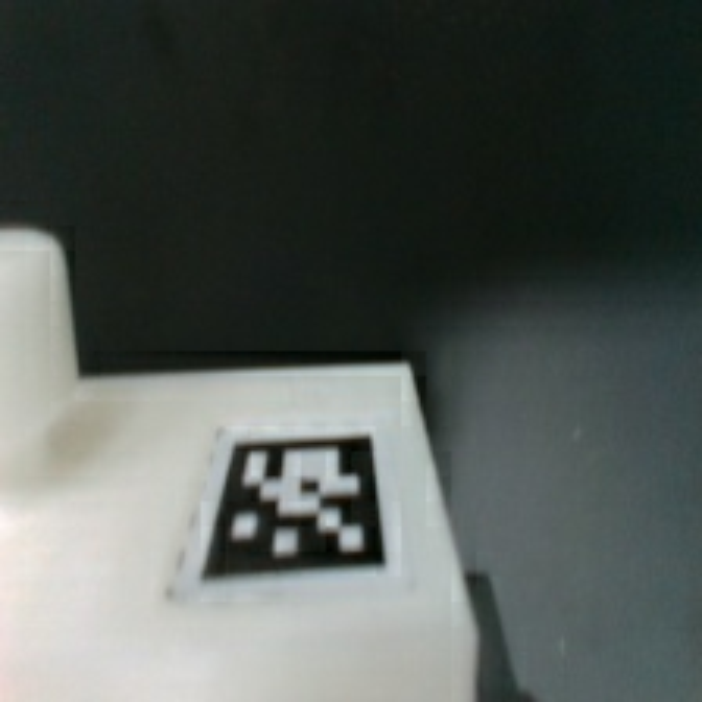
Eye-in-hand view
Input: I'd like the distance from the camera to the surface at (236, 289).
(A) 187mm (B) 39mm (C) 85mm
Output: (C) 85mm
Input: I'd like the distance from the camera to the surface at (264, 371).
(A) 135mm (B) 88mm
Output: (B) 88mm
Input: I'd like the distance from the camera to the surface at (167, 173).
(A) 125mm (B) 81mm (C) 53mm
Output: (B) 81mm
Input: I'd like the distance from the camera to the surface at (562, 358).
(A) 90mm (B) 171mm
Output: (A) 90mm
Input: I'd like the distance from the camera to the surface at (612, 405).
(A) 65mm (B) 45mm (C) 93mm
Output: (C) 93mm
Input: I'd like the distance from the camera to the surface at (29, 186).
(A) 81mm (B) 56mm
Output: (A) 81mm
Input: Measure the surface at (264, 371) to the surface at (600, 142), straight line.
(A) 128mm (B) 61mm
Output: (B) 61mm
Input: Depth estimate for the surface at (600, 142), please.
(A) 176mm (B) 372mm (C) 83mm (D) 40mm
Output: (C) 83mm
